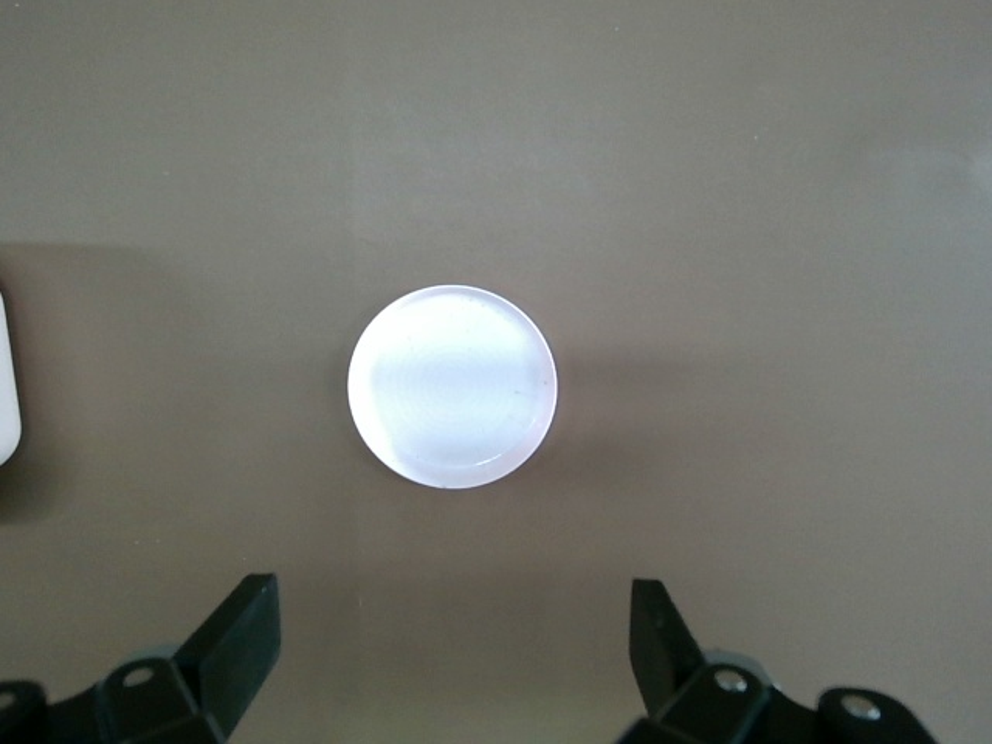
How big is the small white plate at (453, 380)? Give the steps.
Physical size ≈ 18.6 cm
Edge pixels: (347, 386), (555, 386)
Apparent size = 555 - 347 = 208 px
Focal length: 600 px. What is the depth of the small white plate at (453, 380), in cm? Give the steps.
Depth = focal length * physical size / apparent size = 600 * 18.6 / 208 = 53.7 cm
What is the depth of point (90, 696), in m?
0.10
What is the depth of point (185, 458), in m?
0.56
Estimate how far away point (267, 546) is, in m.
0.58
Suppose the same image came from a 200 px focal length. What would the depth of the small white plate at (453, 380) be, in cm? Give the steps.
Depth = focal length * physical size / apparent size = 200 * 18.6 / 208 = 17.9 cm
